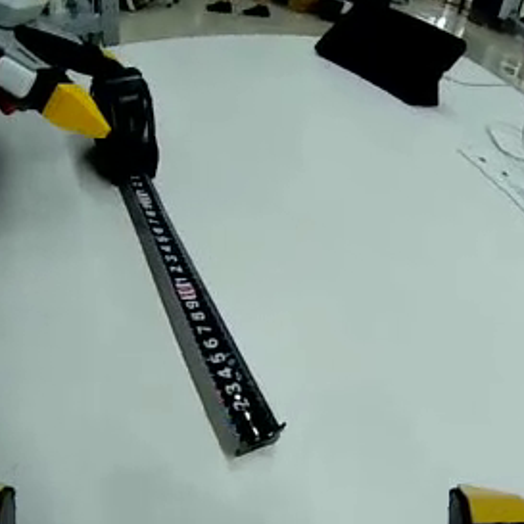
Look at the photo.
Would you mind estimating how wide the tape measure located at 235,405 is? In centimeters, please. ~2.8 centimeters.
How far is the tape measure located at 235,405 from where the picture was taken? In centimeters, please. ~19.6 centimeters.
